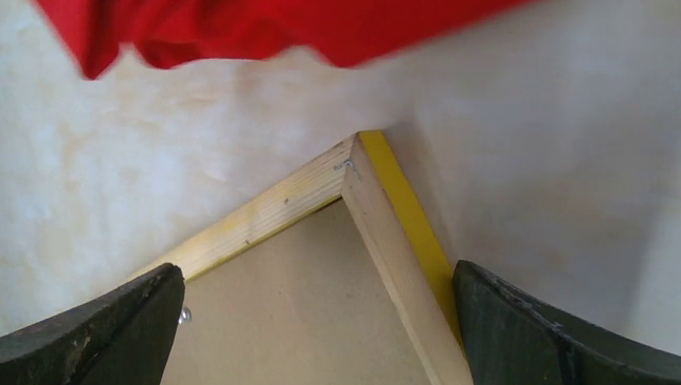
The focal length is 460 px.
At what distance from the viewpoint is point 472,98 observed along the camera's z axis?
0.142 meters

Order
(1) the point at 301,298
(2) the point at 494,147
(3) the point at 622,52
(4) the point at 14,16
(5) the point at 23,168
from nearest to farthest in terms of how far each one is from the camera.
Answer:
(3) the point at 622,52 → (2) the point at 494,147 → (1) the point at 301,298 → (4) the point at 14,16 → (5) the point at 23,168

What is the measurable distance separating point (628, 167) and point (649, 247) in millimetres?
22

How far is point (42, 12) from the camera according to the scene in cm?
16.7

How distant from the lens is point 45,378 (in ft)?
0.241

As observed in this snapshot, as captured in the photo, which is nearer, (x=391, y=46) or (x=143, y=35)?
(x=391, y=46)

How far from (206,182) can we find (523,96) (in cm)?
13.9

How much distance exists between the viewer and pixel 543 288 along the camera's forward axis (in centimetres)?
13.9

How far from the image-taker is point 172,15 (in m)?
0.156

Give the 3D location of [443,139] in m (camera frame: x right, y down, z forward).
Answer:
(0.033, -0.017, 0.148)

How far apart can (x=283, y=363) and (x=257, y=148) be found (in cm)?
9.2

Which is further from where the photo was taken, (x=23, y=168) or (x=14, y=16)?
(x=23, y=168)

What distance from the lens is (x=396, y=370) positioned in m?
0.161

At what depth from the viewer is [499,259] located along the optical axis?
5.67 inches

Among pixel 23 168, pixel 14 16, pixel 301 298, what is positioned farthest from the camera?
pixel 23 168

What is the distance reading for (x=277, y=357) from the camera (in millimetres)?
194

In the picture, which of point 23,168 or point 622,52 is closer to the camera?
point 622,52

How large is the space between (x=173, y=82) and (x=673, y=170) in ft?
0.633

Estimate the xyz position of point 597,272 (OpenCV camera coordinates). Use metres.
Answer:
(0.073, 0.023, 0.130)

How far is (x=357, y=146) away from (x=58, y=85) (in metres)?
0.208

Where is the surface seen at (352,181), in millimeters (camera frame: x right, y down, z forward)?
(4, -4, 156)

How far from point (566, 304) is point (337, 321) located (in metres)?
0.080

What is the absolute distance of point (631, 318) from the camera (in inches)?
5.01
